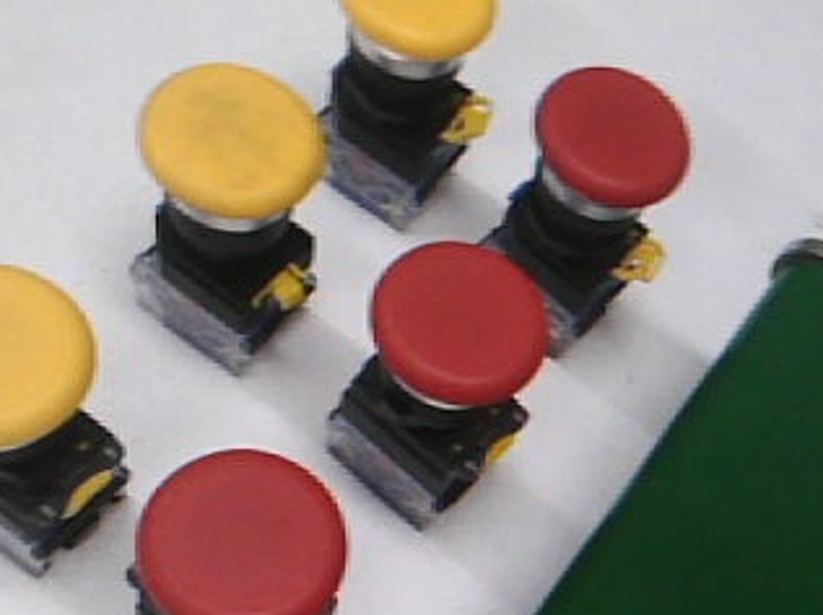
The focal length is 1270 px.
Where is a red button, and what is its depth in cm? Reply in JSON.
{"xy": [242, 543], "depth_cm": 23.5}
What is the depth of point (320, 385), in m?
0.333
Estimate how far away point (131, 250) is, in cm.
33.5
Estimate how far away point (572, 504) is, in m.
0.337
